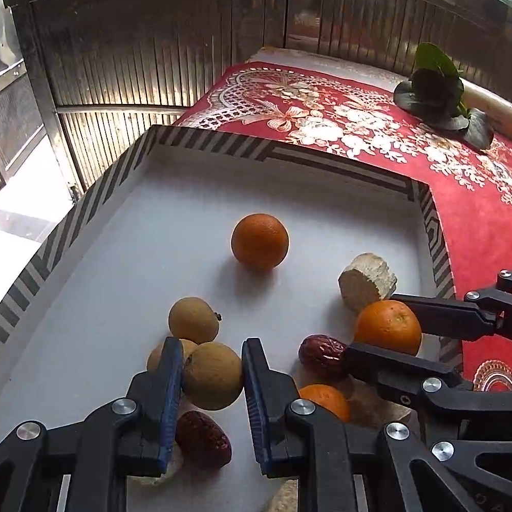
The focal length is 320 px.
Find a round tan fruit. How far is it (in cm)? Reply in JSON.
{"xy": [213, 369], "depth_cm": 10.7}
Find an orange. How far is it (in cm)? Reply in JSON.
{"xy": [386, 323], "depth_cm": 12.2}
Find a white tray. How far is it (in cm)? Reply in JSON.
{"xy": [156, 245], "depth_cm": 20.2}
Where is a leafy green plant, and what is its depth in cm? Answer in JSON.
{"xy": [432, 94], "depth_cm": 31.9}
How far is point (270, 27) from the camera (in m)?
0.53
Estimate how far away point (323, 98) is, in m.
0.35
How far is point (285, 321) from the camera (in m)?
0.17
